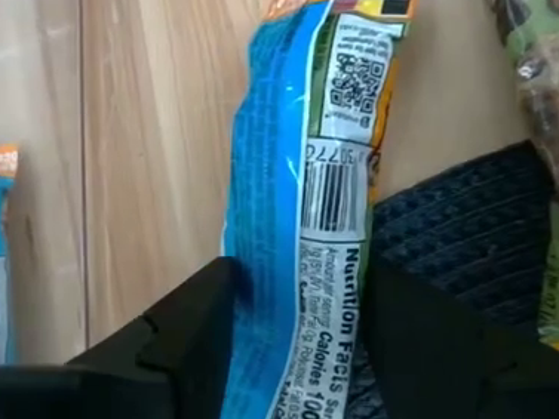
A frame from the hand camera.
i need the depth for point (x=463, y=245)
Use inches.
about 4.1 in
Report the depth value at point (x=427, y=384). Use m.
about 0.075 m
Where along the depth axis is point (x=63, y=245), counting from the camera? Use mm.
about 132 mm
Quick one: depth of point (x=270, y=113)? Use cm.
about 9.7 cm
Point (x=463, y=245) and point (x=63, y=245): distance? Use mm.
about 103 mm
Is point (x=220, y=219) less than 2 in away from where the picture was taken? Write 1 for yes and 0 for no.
0
